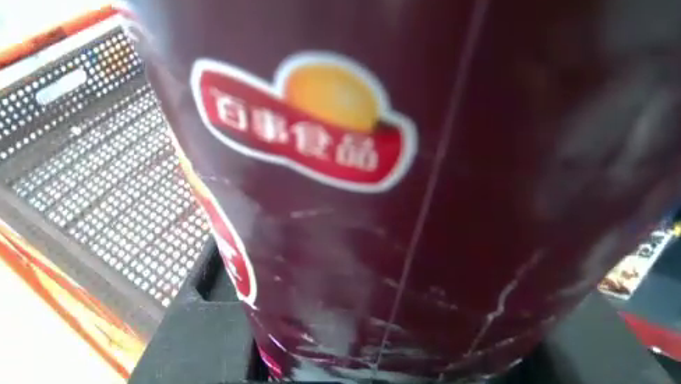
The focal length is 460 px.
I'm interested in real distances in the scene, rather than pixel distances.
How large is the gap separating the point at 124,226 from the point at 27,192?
137 millimetres

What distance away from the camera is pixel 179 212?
1.851 ft

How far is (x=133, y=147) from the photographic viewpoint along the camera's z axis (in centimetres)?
61.7

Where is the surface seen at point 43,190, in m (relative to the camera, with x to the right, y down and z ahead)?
(-0.370, -0.002, 0.560)

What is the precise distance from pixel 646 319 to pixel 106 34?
3.190ft

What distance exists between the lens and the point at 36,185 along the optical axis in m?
0.565

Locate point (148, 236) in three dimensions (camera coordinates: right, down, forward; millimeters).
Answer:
(-228, 53, 539)

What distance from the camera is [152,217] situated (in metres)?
0.556

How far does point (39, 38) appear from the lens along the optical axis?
59.4 cm

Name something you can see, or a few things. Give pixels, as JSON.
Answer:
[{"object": "can", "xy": [448, 141]}]

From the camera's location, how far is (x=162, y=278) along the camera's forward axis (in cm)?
49.8

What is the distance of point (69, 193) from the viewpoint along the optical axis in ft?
1.848

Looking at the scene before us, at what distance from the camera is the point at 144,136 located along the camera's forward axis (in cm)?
63.1
